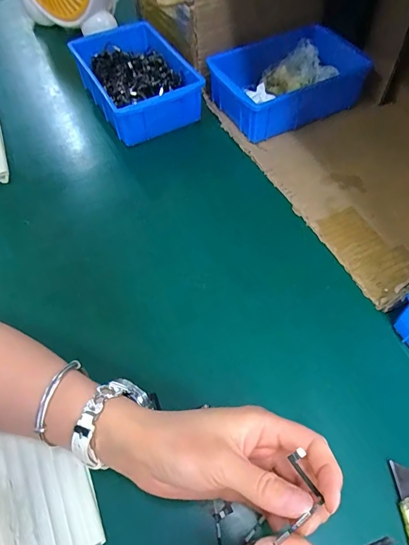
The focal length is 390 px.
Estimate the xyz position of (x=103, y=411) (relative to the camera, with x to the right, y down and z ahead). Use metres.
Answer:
(-0.071, 0.097, 0.270)

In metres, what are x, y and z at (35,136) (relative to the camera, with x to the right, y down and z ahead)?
(-0.253, -0.203, 0.575)

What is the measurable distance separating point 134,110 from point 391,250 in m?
0.36

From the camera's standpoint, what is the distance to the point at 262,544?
0.21 meters

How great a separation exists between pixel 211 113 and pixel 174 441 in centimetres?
49.6

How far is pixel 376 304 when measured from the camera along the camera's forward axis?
0.40 meters

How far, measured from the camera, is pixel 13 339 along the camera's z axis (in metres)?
0.33

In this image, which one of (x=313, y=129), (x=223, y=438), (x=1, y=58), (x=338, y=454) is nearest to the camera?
(x=223, y=438)

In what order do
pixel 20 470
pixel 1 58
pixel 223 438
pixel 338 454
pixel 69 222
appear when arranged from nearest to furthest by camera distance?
pixel 223 438 < pixel 20 470 < pixel 338 454 < pixel 69 222 < pixel 1 58

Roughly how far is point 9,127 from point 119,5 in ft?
0.98

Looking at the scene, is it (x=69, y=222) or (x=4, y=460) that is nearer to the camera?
(x=4, y=460)

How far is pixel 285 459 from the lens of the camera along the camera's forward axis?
0.845 feet

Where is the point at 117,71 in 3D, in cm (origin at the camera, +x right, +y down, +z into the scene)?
(-12.7, -29.4, 56.3)

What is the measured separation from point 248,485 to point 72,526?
0.16 m

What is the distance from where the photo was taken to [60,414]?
0.28 metres

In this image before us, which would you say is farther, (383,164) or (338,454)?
(383,164)

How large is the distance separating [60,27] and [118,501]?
2.801 ft

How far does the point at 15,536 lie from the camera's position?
292 mm

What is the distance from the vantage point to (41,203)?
1.654 feet

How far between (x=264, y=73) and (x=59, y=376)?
0.51 metres

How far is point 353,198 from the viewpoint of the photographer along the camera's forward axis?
1.573 ft

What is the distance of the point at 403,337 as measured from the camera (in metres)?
0.37

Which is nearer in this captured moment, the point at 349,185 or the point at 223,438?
the point at 223,438
